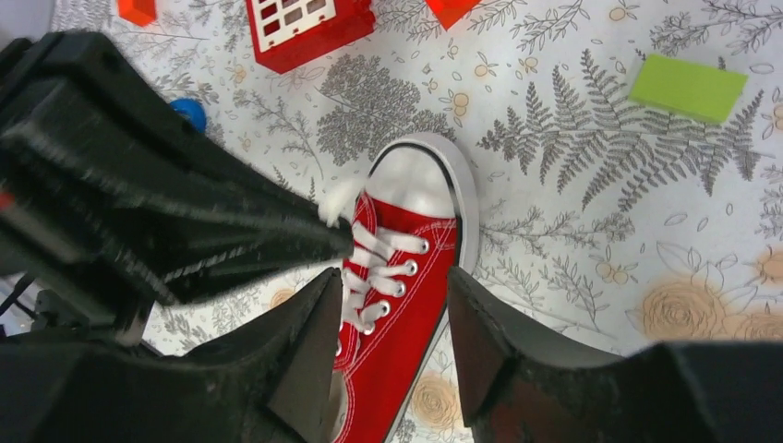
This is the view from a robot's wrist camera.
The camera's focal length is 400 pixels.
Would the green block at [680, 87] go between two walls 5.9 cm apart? Yep.
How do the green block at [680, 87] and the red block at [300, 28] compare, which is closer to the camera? green block
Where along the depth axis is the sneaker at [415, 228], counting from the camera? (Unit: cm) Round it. 26
